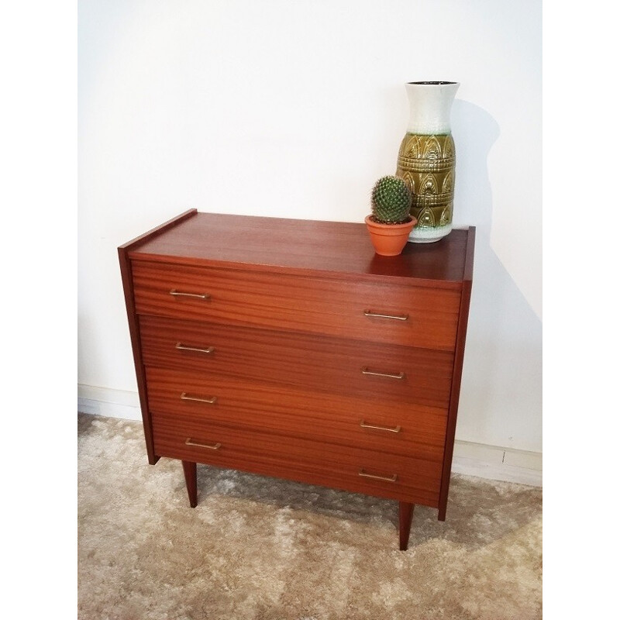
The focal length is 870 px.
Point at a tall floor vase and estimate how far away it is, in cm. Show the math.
Position in the image: (428, 159)
Edge pixels: (428, 83), (428, 242)
Span in the image = 242 - 83 = 159 px
True span ~ 38.7 cm
Depth = focal length * true span / span in the image = 870 * 38.7 / 159 = 211.8 cm
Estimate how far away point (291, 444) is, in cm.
221.1
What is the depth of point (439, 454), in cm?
210.8
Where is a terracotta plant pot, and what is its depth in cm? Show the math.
Position in the image: (389, 235)
Edge pixels: (370, 235), (408, 235)
Span in the image = 408 - 370 = 38 px
True span ~ 9.0 cm
Depth = focal length * true span / span in the image = 870 * 9.0 / 38 = 206.1 cm
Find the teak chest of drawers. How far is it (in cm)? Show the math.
Position in the image: (301, 352)
Edge pixels: (125, 296), (456, 401)
Span in the image = sqrt((456 - 125)**2 + (401 - 296)**2) = 347 px
True span ~ 85.2 cm
Depth = focal length * true span / span in the image = 870 * 85.2 / 347 = 213.6 cm
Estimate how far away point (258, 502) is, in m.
2.447
